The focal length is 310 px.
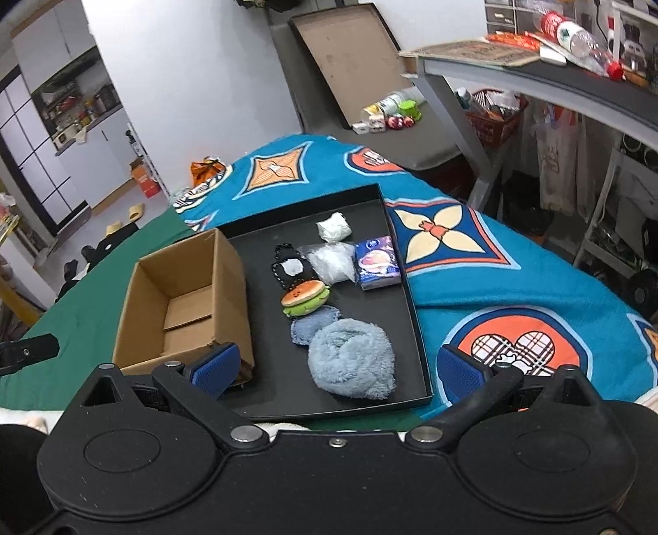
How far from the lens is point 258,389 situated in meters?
0.34

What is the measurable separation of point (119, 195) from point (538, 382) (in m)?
3.13

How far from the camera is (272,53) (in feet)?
4.76

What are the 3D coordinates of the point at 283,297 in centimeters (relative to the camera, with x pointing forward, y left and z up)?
(39.2, 6.9, -3.4)

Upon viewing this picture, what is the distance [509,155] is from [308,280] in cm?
74.7

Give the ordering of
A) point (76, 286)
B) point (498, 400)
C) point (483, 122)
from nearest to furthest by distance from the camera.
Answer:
point (498, 400) → point (483, 122) → point (76, 286)

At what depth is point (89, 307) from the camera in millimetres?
565

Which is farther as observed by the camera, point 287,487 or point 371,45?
point 371,45

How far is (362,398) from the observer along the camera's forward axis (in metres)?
0.31

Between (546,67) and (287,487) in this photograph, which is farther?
(546,67)

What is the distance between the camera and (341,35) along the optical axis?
790 millimetres

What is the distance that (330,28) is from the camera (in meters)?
0.76

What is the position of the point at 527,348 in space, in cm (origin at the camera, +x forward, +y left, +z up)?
(29.6, -21.8, -8.8)

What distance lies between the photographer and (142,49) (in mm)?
1012

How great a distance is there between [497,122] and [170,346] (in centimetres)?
77.6

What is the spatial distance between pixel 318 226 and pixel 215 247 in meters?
0.17

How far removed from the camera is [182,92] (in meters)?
1.30

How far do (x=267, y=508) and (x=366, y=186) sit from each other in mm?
501

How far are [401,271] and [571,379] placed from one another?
1.045ft

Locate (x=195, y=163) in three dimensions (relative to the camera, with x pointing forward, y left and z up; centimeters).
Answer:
(145.2, 76.0, 58.1)

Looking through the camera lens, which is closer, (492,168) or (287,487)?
(287,487)

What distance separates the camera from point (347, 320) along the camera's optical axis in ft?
1.04

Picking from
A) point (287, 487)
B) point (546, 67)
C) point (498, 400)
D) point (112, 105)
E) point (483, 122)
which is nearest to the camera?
point (287, 487)
